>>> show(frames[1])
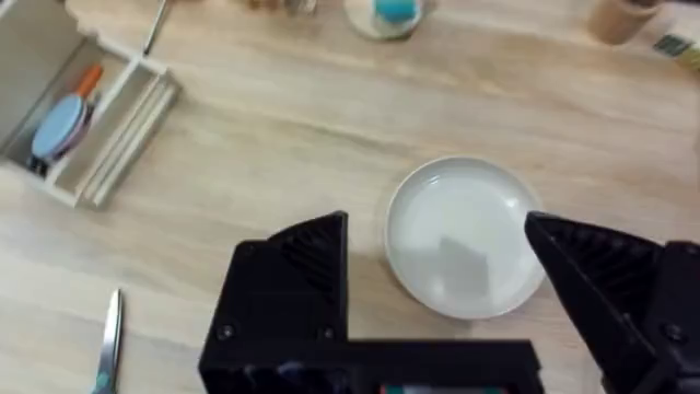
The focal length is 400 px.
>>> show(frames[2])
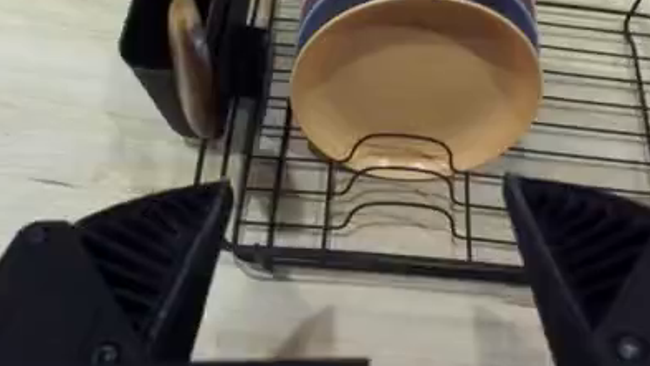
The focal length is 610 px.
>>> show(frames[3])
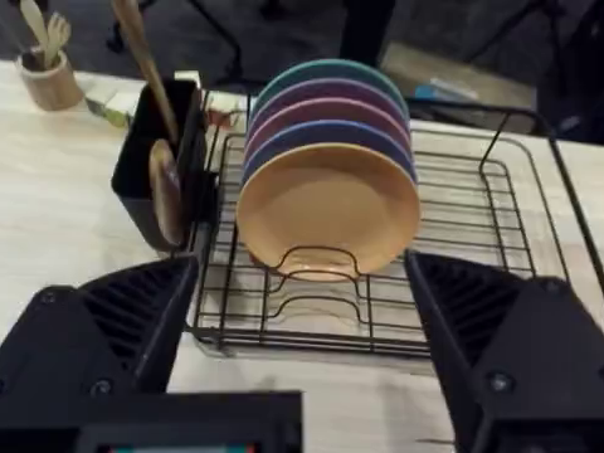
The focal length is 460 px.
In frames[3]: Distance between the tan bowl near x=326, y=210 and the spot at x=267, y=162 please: 8.9 cm.
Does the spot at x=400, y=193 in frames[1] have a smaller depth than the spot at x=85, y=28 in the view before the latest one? Yes.
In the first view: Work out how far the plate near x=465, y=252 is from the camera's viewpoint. 44.4 cm.
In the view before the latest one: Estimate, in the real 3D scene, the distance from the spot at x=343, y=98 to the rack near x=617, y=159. 25.4 cm.
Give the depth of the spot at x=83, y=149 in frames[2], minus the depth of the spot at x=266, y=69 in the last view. -150.1 cm.
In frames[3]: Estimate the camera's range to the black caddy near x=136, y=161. 43.6 cm.
